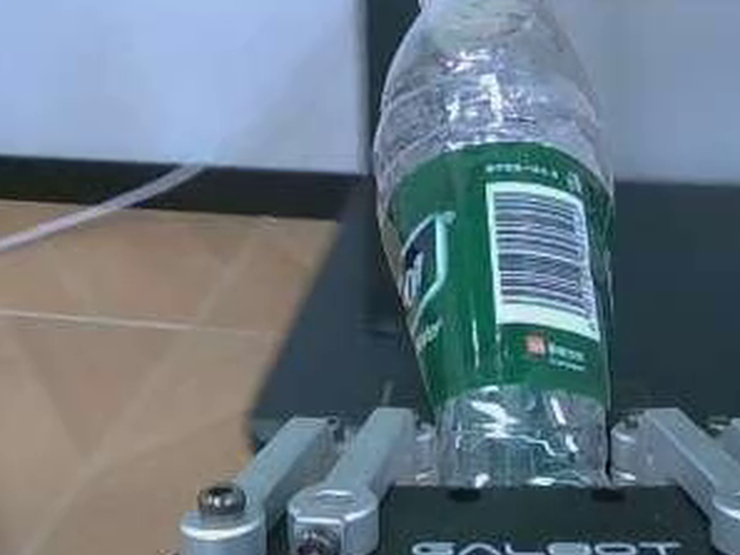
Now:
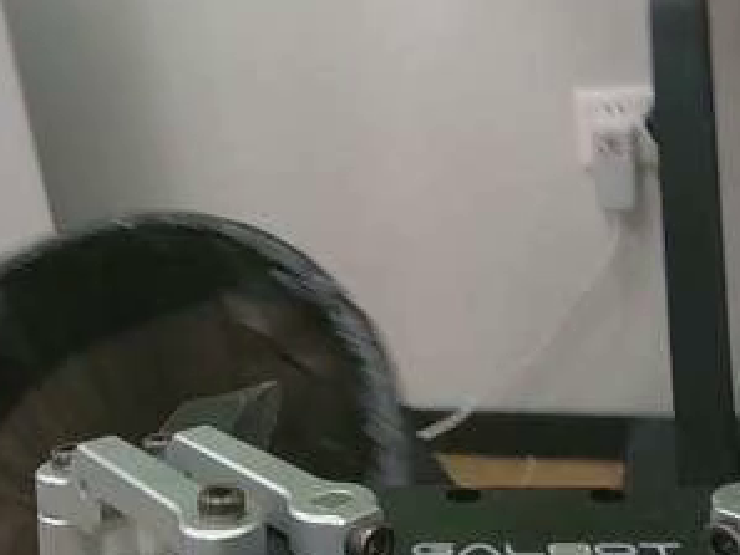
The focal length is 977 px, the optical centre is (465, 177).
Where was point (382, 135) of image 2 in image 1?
out of view
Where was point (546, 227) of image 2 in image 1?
out of view
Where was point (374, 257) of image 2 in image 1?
[101, 0]
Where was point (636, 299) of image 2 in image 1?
hidden
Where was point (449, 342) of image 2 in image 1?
[183, 94]
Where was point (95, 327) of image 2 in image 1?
out of view
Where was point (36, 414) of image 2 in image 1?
out of view
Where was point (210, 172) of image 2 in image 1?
out of view
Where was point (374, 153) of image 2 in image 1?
out of view
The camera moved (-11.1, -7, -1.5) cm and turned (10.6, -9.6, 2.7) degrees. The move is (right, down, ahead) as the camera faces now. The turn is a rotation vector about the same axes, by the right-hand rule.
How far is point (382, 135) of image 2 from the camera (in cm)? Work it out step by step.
In image 1: out of view, so can't triangulate
Depth by eye ~ 109.6 cm
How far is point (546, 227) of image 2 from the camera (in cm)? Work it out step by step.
In image 1: out of view, so can't triangulate
Depth by eye ~ 106.8 cm
